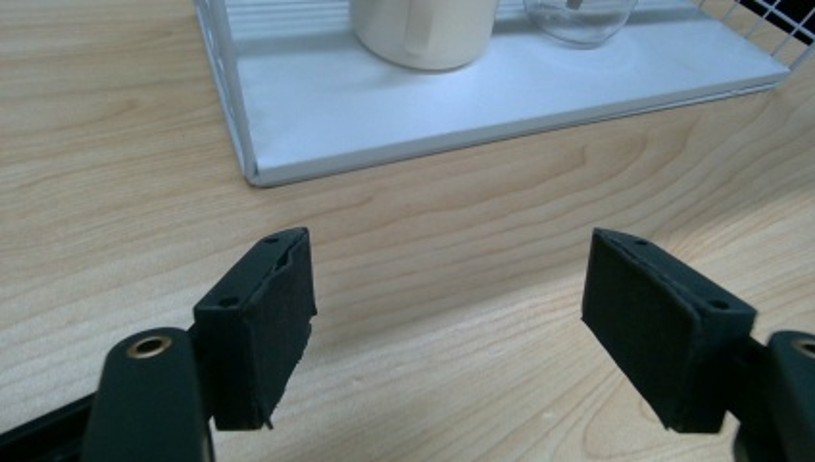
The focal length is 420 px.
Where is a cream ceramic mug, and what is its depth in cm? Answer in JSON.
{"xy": [429, 33], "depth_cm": 21.6}
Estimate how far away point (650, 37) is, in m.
0.309
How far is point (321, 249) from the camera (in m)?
0.177
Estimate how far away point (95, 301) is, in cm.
14.9
